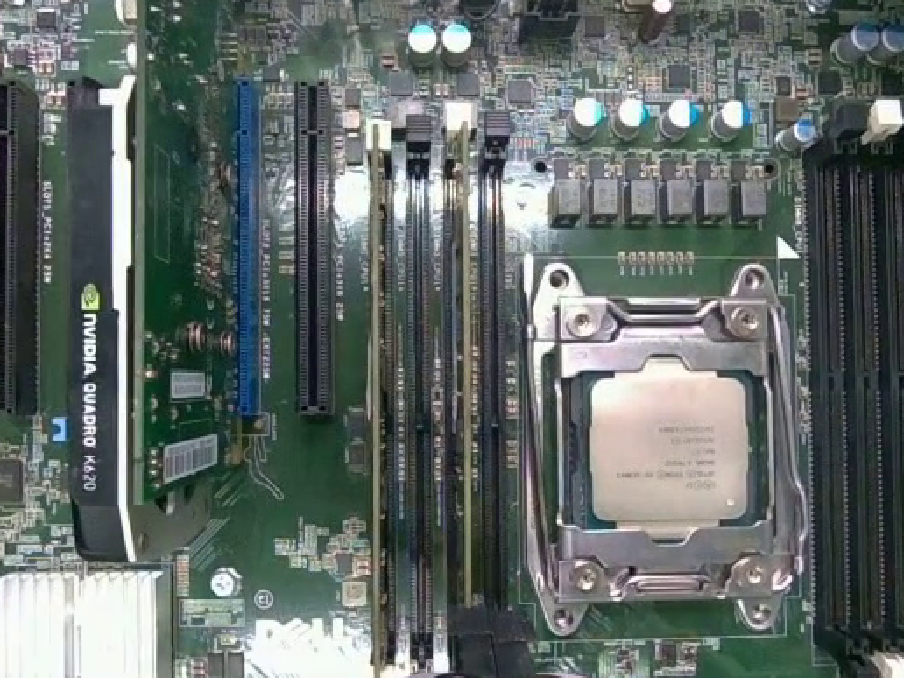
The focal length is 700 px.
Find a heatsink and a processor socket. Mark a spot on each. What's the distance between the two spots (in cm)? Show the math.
Heatsink: pixel (76, 654), depth: about 17.8 cm
Processor socket: pixel (664, 452), depth: about 18.7 cm
Offset in the image plane: about 16.3 cm
Depth offset = 18.7 - 17.8 = 0.9 cm
Distance = sqrt(offset in the image plane^2 + depth offset^2) = sqrt(16.3^2 + 0.9^2) = 16.3 cm
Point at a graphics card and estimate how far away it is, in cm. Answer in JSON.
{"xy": [97, 295], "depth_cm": 12.2}
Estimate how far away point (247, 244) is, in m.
0.186
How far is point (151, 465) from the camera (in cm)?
12.4
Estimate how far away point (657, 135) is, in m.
0.197
